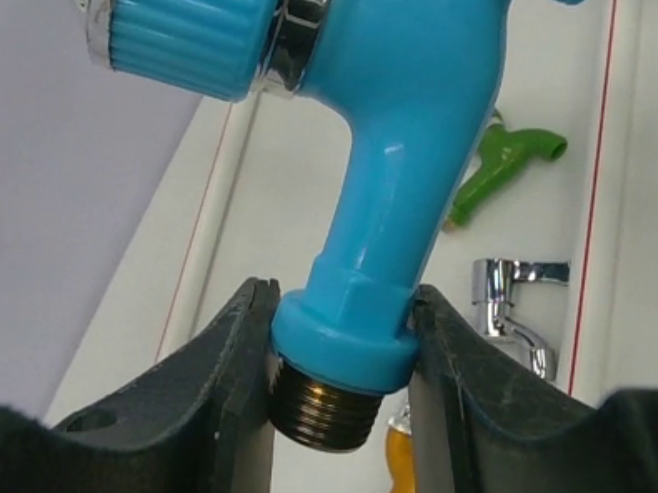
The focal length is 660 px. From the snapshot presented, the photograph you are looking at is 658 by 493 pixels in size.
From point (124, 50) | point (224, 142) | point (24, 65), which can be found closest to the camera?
point (124, 50)

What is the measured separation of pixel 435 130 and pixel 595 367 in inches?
12.81

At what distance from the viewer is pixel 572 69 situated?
1.522 feet

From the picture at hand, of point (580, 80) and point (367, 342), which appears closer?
point (367, 342)

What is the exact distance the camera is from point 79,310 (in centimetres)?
74.0

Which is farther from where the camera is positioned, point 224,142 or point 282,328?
point 224,142

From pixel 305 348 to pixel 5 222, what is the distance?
2.112 feet

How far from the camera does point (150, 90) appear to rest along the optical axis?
722mm

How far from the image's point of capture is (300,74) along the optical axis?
4.12 inches

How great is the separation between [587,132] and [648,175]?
56mm

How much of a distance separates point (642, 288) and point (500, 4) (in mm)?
329

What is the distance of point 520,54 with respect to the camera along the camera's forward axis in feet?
1.63

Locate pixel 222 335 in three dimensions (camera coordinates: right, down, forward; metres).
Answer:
(-0.017, 0.014, 0.104)

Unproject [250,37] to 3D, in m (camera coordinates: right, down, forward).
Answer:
(-0.012, -0.031, 0.097)

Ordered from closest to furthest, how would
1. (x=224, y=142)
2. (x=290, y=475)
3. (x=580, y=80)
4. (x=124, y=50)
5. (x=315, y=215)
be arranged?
(x=290, y=475), (x=124, y=50), (x=580, y=80), (x=315, y=215), (x=224, y=142)

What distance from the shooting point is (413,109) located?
10.7 cm

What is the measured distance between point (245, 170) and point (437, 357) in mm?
581

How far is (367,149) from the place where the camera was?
11.1 centimetres

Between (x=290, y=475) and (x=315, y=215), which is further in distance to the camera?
(x=315, y=215)

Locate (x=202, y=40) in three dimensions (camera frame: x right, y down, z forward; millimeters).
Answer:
(-19, -31, 97)

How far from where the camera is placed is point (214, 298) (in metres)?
0.63

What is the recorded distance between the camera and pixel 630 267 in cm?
39.6

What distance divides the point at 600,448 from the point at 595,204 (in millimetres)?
401
